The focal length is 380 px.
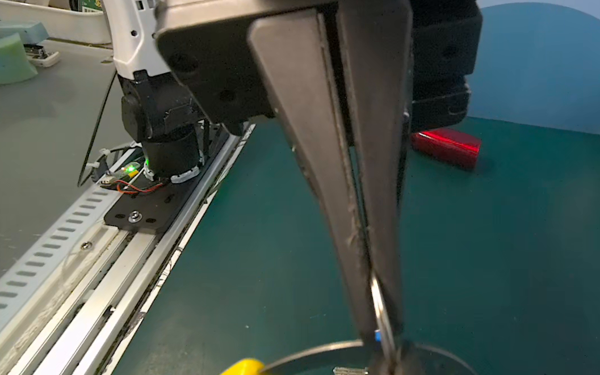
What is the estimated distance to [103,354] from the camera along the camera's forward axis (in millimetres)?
401

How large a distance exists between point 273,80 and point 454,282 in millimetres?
395

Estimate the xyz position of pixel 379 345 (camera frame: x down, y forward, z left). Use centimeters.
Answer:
(3.4, 9.0, -1.9)

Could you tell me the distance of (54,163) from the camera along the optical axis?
577 millimetres

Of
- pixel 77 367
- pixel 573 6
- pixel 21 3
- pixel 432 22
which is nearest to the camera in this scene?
pixel 432 22

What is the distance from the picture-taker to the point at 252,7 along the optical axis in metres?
0.104

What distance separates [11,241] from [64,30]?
19.64 inches

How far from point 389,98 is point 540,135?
0.693m

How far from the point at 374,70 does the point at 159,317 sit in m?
0.382

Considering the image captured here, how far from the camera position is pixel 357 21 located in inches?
3.69

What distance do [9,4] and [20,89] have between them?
238 millimetres

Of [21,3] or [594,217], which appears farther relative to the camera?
[21,3]

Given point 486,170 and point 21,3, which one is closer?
point 486,170

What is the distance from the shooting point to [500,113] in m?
0.700

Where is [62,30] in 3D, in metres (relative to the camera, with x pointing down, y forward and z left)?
(-0.288, 0.827, 0.442)

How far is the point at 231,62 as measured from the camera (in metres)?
0.115

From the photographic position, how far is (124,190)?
20.76 inches

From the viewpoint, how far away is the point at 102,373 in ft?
1.260

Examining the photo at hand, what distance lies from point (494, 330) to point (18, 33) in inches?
32.33

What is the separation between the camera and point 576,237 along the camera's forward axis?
45.9cm

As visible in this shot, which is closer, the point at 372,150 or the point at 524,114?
the point at 372,150

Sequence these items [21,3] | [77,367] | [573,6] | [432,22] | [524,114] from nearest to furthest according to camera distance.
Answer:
[432,22] < [77,367] < [573,6] < [524,114] < [21,3]

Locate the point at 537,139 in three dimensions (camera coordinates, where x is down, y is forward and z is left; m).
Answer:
(-0.081, 0.618, -0.431)
